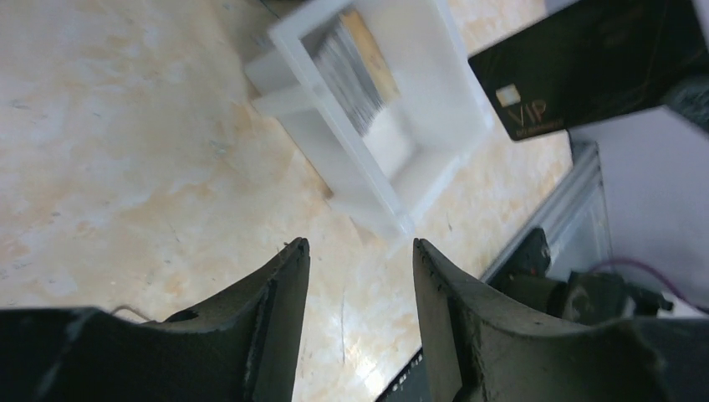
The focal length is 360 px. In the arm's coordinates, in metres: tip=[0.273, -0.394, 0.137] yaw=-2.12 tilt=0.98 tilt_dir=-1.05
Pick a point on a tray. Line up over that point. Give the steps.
Tray: at (288, 38)
Going straight down, the gripper lands at: (256, 221)
Offset right in the image ≈ -0.014 m (as if seen from straight overhead; perspective puts the point's pixel right of the landing spot)
Offset up in the image ≈ 0.095 m
Image right, in the arm's axes = (cos(yaw), sin(yaw)) = (cos(-2.12), sin(-2.12)) = (-0.522, -0.853)
Image up, in the arm's axes = (-sin(yaw), cos(yaw)) = (0.853, -0.522)
Move = offset right × image right + offset up × image up = -0.014 × (-0.522, -0.853) + 0.095 × (0.853, -0.522) = (0.088, -0.038) m
New position = tip + move = (0.273, -0.394) + (0.088, -0.038) = (0.361, -0.432) m
Distance to move = √(0.088² + (-0.038)²) = 0.096 m
Lined up to begin with (within 0.02 m)? 0.096 ≥ 0.02, so no
